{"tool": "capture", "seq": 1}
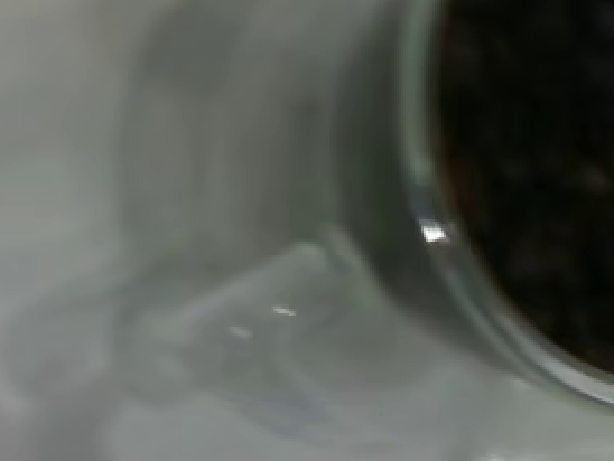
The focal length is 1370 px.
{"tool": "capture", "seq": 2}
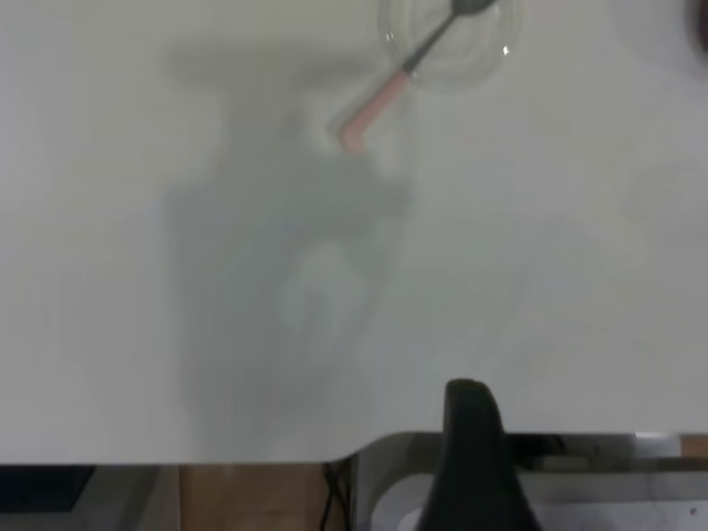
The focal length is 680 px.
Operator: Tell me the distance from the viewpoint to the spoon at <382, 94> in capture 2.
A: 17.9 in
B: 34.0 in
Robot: A: 17.9 in
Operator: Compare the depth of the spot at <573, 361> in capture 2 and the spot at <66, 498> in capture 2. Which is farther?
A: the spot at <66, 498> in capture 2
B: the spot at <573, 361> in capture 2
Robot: A: the spot at <66, 498> in capture 2
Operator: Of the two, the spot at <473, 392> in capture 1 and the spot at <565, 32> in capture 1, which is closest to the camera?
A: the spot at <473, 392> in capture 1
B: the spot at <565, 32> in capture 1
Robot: B: the spot at <565, 32> in capture 1
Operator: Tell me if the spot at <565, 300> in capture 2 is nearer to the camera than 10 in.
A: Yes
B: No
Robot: B: No
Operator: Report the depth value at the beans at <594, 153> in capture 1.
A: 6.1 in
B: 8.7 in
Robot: B: 8.7 in
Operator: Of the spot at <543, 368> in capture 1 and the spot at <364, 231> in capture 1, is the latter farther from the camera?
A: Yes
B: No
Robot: A: Yes
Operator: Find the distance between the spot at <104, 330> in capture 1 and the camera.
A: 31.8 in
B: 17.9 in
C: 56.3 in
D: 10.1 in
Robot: D: 10.1 in
